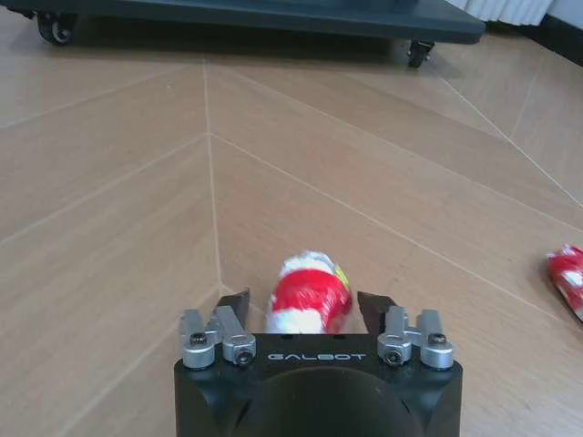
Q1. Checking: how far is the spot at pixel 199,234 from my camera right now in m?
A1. About 0.279 meters

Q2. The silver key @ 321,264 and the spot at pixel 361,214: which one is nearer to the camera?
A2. Not found

